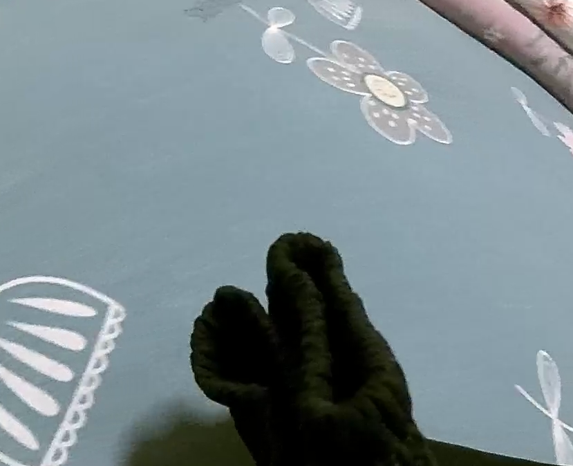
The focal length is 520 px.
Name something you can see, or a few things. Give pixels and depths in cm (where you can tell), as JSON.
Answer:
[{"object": "black garment", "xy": [321, 364]}, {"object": "blue-grey flower-print bed sheet", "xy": [210, 142], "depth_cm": 37.2}]

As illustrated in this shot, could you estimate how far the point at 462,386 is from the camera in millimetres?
319

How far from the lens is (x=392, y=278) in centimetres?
35.9

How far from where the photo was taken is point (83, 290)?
10.11 inches

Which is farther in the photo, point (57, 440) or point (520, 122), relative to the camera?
point (520, 122)

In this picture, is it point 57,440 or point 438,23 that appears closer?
point 57,440

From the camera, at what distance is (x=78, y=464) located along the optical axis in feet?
0.653

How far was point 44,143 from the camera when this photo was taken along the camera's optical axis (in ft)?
1.019

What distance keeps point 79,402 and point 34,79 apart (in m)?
0.251

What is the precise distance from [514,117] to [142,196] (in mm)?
603

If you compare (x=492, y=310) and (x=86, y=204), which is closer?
(x=86, y=204)

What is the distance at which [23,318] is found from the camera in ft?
0.764

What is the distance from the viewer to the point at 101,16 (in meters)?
0.430

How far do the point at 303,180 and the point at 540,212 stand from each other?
1.055 feet

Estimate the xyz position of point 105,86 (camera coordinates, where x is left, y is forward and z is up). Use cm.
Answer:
(13.8, 36.9, 11.6)

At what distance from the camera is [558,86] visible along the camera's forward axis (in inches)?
37.05

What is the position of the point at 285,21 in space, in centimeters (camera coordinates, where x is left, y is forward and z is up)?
(0.6, 56.9, 24.9)

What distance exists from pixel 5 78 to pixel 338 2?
49.1 centimetres
